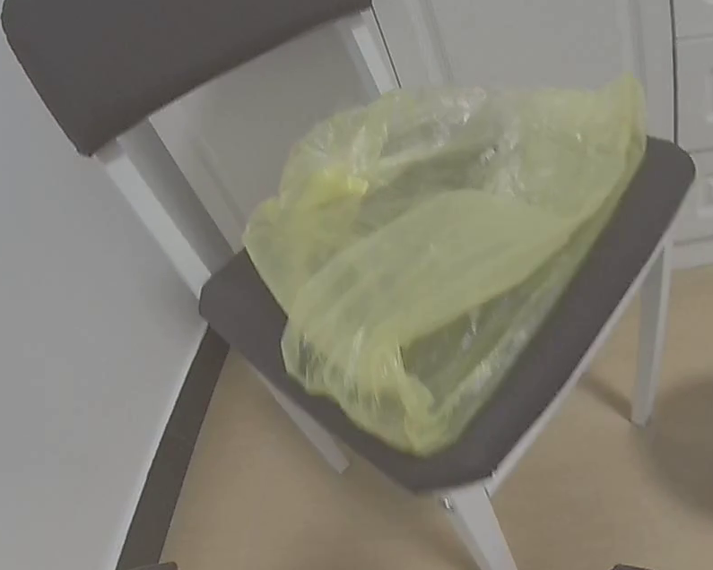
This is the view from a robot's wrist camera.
**Question:** At what distance from the camera does the point at (618, 270) appear in mm?
**Answer:** 286 mm

**Question:** The point at (225, 108) to the point at (539, 217), how far in mm?
**Answer:** 576 mm

**Question:** Find the depth of the point at (51, 61). Give it in mm.
**Answer:** 354 mm

